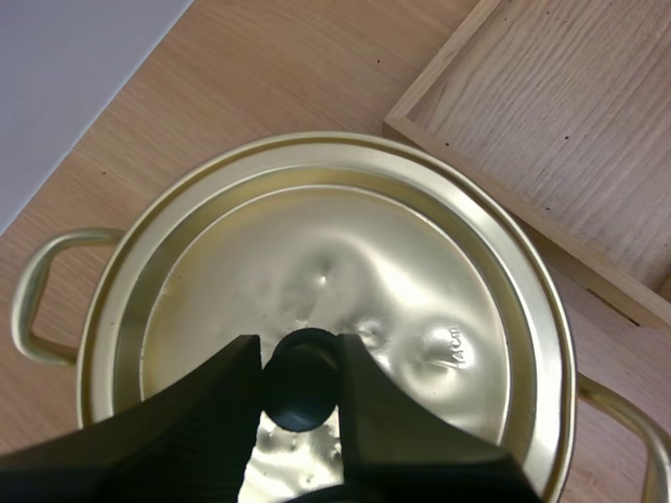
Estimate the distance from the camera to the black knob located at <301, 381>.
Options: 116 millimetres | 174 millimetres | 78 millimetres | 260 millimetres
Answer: 116 millimetres
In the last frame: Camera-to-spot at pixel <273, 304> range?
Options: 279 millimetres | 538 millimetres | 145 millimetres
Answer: 145 millimetres
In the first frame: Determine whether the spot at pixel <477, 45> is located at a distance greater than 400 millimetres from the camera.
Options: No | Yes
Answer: No
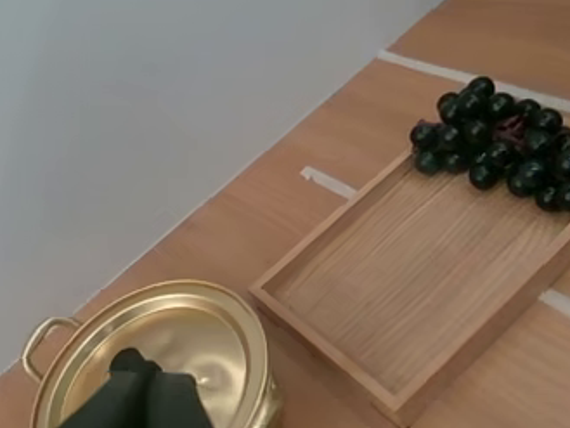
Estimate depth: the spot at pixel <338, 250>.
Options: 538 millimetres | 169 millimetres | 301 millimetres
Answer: 538 millimetres
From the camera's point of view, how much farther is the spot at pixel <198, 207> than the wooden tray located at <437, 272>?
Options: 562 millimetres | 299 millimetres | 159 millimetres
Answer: 159 millimetres
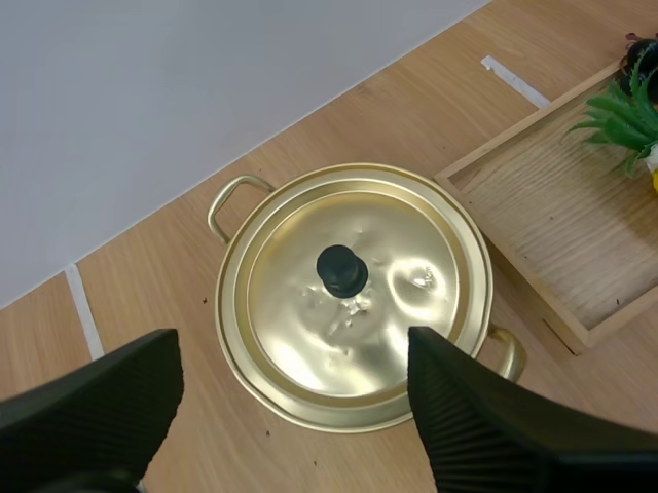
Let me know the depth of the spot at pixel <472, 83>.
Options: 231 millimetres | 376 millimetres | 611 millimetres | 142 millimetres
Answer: 376 millimetres
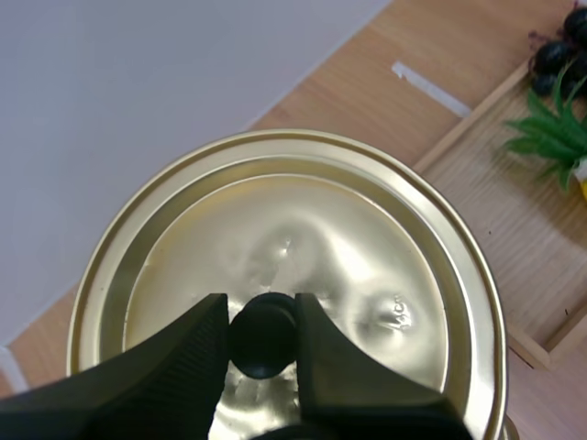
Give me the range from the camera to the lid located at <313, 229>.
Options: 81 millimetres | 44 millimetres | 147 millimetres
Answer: 147 millimetres
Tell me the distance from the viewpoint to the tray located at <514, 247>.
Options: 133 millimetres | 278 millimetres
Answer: 278 millimetres
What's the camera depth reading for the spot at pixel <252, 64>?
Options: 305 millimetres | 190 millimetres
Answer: 305 millimetres
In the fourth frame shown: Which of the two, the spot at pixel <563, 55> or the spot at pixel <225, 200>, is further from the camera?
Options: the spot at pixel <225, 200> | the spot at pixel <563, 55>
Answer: the spot at pixel <563, 55>
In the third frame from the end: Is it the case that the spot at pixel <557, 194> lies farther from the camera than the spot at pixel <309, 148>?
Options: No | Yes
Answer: No
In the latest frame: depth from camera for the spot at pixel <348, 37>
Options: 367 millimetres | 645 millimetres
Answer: 367 millimetres
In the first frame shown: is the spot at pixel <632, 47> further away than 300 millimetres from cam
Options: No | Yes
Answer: No
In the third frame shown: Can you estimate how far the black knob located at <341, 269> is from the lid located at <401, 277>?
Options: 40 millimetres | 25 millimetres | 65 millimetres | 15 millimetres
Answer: 40 millimetres
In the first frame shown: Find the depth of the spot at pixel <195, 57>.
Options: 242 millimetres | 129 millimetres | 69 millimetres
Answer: 242 millimetres
